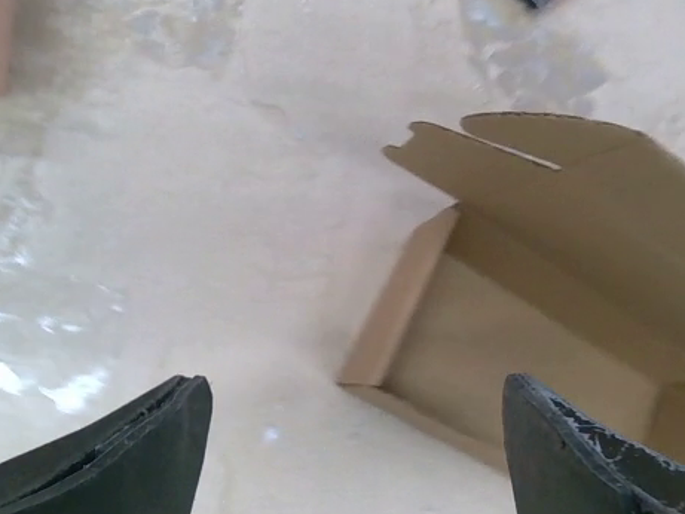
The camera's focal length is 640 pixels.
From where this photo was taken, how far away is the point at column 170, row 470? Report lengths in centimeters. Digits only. 12.0
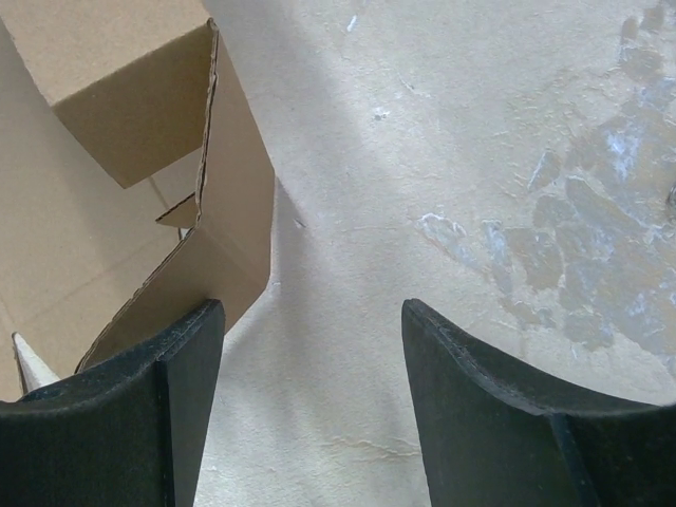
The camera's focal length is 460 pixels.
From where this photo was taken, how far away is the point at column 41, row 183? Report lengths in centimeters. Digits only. 21.6
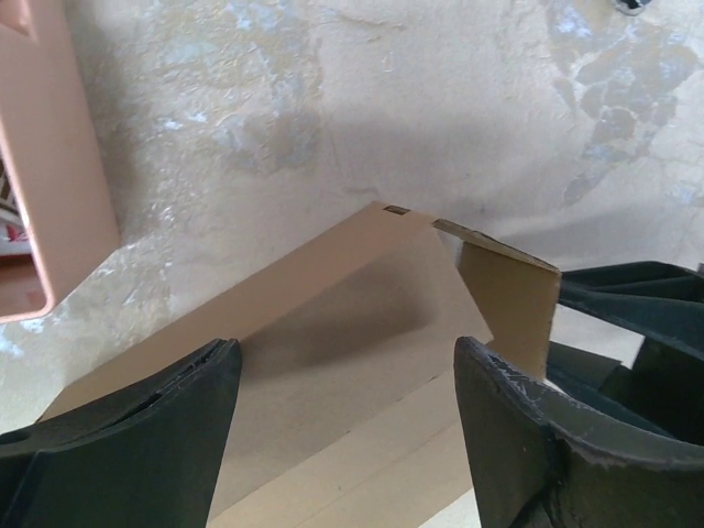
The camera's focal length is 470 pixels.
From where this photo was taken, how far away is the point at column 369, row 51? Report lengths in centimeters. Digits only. 22.7
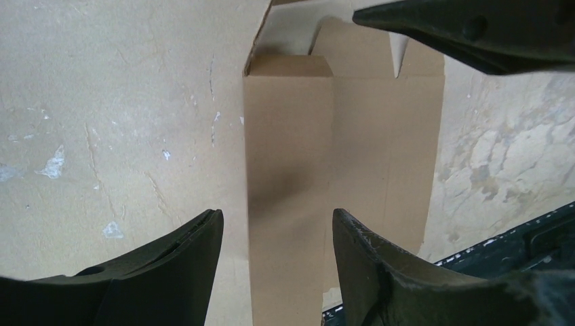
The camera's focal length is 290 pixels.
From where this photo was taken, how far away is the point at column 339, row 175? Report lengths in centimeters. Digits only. 28.4
